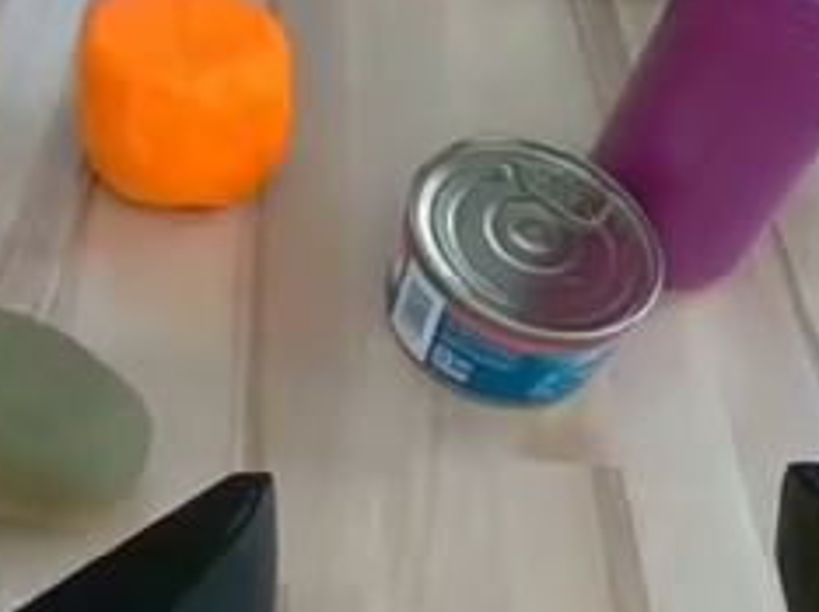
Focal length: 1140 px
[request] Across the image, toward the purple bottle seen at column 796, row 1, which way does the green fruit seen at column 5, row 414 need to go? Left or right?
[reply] right
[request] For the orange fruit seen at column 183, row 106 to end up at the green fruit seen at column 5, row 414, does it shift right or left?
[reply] left
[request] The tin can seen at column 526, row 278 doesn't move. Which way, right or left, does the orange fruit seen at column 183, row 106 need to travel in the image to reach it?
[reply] right
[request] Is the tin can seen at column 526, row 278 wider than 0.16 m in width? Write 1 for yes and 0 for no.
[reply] 0
